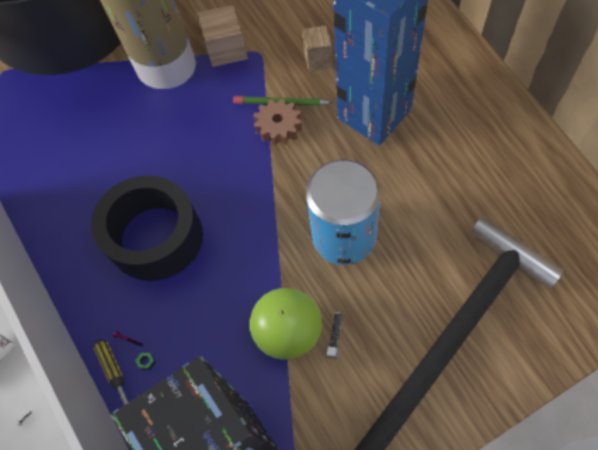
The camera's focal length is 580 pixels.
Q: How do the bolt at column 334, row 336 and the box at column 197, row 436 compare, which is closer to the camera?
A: the box
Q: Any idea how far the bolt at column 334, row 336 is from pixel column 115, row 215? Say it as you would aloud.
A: eleven inches
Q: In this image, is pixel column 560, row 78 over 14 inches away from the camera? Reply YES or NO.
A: YES
